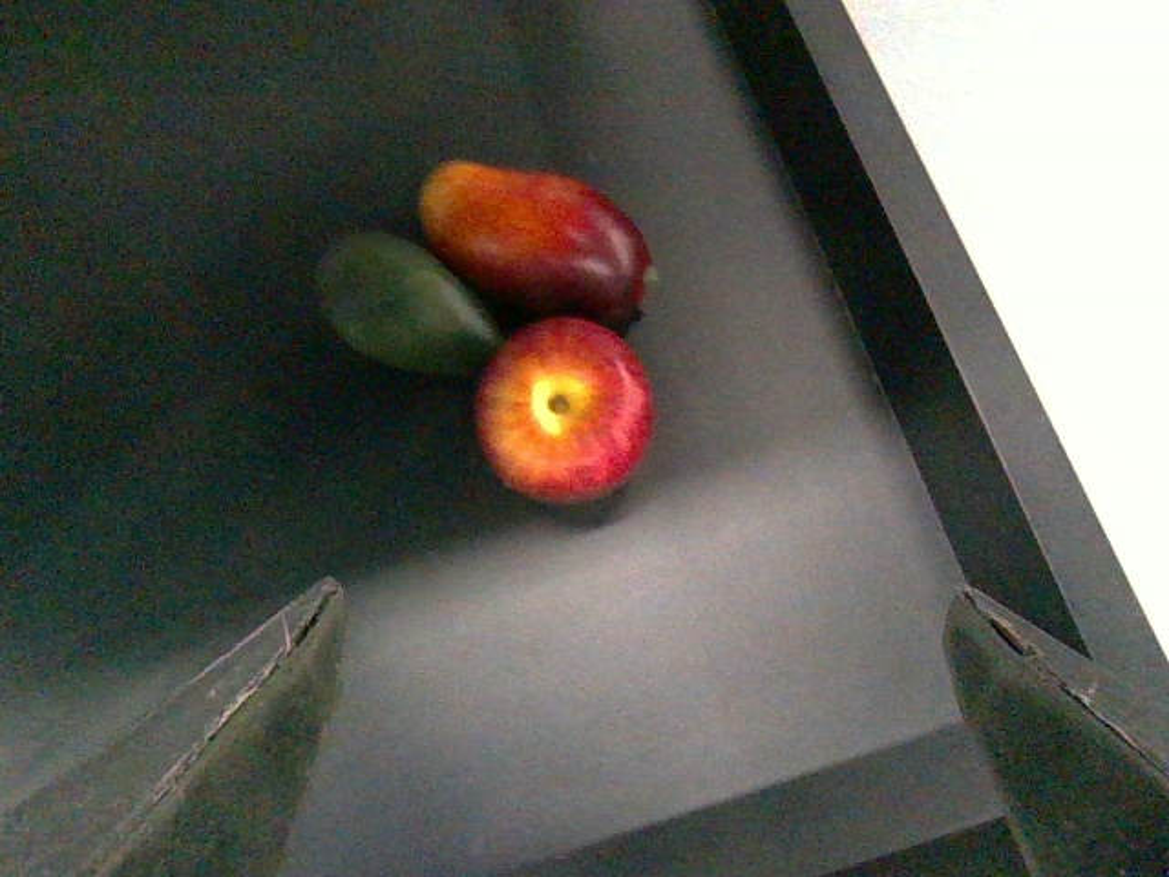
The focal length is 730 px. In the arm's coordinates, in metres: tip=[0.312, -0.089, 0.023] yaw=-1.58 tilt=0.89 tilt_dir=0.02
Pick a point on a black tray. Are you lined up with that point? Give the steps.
Black tray: pixel (567, 684)
Spot straight below the gripper: (613, 691)
Gap right in the image ~ -0.021 m
Gap up in the image ~ 0.003 m
Image right, in the arm's axes = (cos(yaw), sin(yaw)) = (cos(-1.58), sin(-1.58)) = (-0.009, -1.000)
Image up, in the arm's axes = (-sin(yaw), cos(yaw)) = (1.000, -0.009)
Move = gap right * image right + gap up * image up = -0.021 * (-0.009, -1.000) + 0.003 * (1.000, -0.009) = (0.003, 0.021) m
Target = tip + move = (0.312, -0.089) + (0.003, 0.021) = (0.315, -0.068) m
Distance to move = sqrt(0.003**2 + 0.021**2) = 0.021 m
Lined up (within 0.02 m)? 0.021 >= 0.02, so no
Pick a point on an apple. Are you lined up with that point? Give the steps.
Apple: pixel (561, 401)
Spot straight below the gripper: (613, 691)
Gap right in the image ~ -0.022 m
Gap up in the image ~ 0.107 m
Image right, in the arm's axes = (cos(yaw), sin(yaw)) = (cos(-1.58), sin(-1.58)) = (-0.009, -1.000)
Image up, in the arm's axes = (-sin(yaw), cos(yaw)) = (1.000, -0.009)
Move = gap right * image right + gap up * image up = -0.022 * (-0.009, -1.000) + 0.107 * (1.000, -0.009) = (0.107, 0.021) m
Target = tip + move = (0.312, -0.089) + (0.107, 0.021) = (0.419, -0.068) m
Distance to move = sqrt(0.107**2 + 0.021**2) = 0.109 m
Lined up (within 0.02 m)? 0.109 >= 0.02, so no
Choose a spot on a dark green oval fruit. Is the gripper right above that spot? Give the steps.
Dark green oval fruit: pixel (399, 309)
Spot straight below the gripper: (613, 691)
Gap right in the image ~ -0.095 m
Gap up in the image ~ 0.156 m
Image right, in the arm's axes = (cos(yaw), sin(yaw)) = (cos(-1.58), sin(-1.58)) = (-0.009, -1.000)
Image up, in the arm's axes = (-sin(yaw), cos(yaw)) = (1.000, -0.009)
Move = gap right * image right + gap up * image up = -0.095 * (-0.009, -1.000) + 0.156 * (1.000, -0.009) = (0.157, 0.094) m
Target = tip + move = (0.312, -0.089) + (0.157, 0.094) = (0.469, 0.005) m
Distance to move = sqrt(0.157**2 + 0.094**2) = 0.183 m
Lined up (within 0.02 m)? 0.183 >= 0.02, so no
